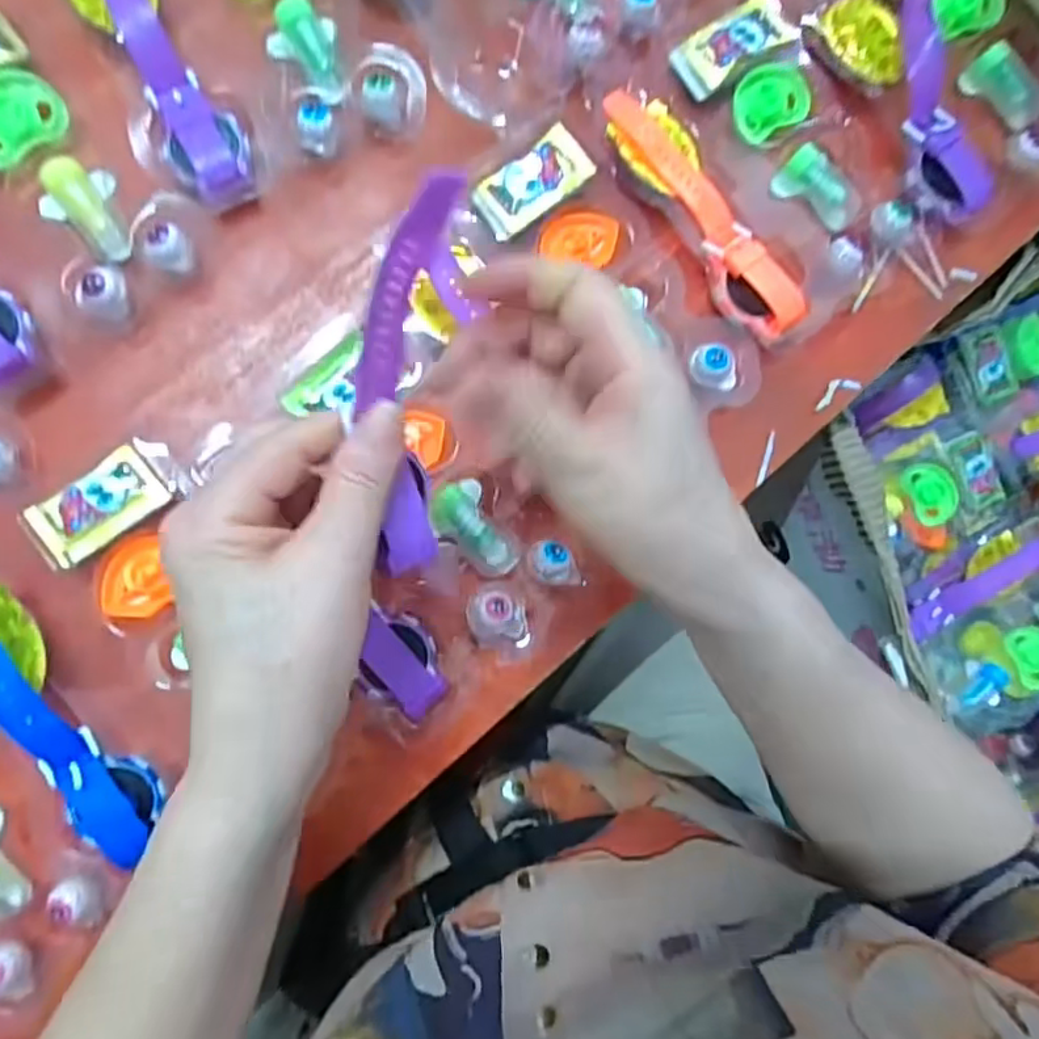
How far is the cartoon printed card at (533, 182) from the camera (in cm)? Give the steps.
Edge pixels: (482, 221), (580, 146)
Actual size: about 6.2 cm
Apparent size = sqrt((580 - 482)^2 + (221 - 146)^2) = 123 px
Focal length: about 730 px
Distance = focal length * actual size / apparent size = 730 * 6.2 / 123 = 36.8 cm
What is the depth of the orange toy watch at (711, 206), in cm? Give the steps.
Edge pixels: (603, 99), (794, 327)
Actual size: about 15.3 cm
Apparent size = sqrt((794 - 603)^2 + (327 - 99)^2) = 297 px
Distance = focal length * actual size / apparent size = 730 * 15.3 / 297 = 37.6 cm
